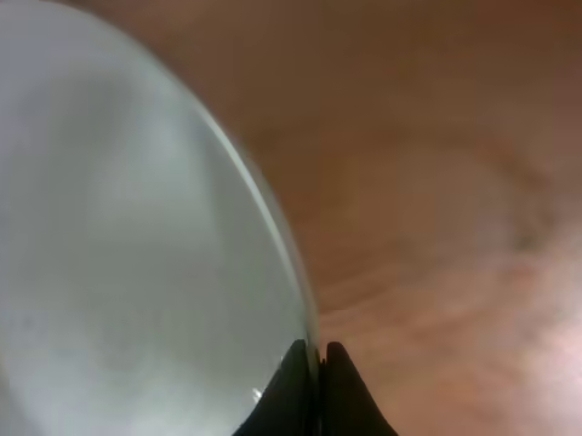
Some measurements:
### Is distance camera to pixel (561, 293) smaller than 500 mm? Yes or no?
Yes.

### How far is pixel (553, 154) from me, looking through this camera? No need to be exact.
Approx. 263 mm.

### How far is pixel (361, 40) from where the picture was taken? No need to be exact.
Approx. 292 mm.

